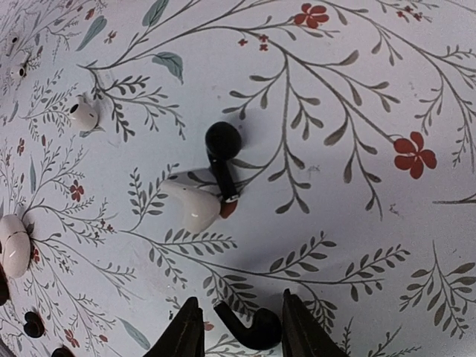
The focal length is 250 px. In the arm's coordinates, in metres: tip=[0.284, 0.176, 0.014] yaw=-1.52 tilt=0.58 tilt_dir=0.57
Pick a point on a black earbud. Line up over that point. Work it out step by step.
Black earbud: at (253, 330)
Going straight down, the gripper lands at: (248, 298)
Gap right in the picture ~ 0.003 m
Gap up in the picture ~ -0.015 m
Picture right, in the arm's axes = (cos(yaw), sin(yaw)) = (cos(-1.52), sin(-1.52)) = (0.051, -0.999)
Picture up, in the arm's axes = (-sin(yaw), cos(yaw)) = (0.999, 0.051)
Move = gap right * picture right + gap up * picture up = 0.003 * (0.051, -0.999) + (-0.015) * (0.999, 0.051) = (-0.015, -0.004) m
Goal = tip + move = (0.284, 0.176) + (-0.015, -0.004) = (0.269, 0.172) m
Length of the move = sqrt((-0.015)**2 + (-0.004)**2) = 0.016 m
Lined up before moving (within 0.02 m)? 0.016 < 0.02, so yes
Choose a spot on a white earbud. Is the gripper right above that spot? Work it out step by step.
White earbud: at (193, 207)
Going straight down, the gripper lands at: (248, 298)
Gap right in the picture ~ -0.017 m
Gap up in the picture ~ 0.041 m
Picture right, in the arm's axes = (cos(yaw), sin(yaw)) = (cos(-1.52), sin(-1.52)) = (0.051, -0.999)
Picture up, in the arm's axes = (-sin(yaw), cos(yaw)) = (0.999, 0.051)
Move = gap right * picture right + gap up * picture up = -0.017 * (0.051, -0.999) + 0.041 * (0.999, 0.051) = (0.040, 0.019) m
Goal = tip + move = (0.284, 0.176) + (0.040, 0.019) = (0.324, 0.195) m
Length of the move = sqrt(0.040**2 + 0.019**2) = 0.044 m
Lined up (within 0.02 m)? 0.044 >= 0.02, so no
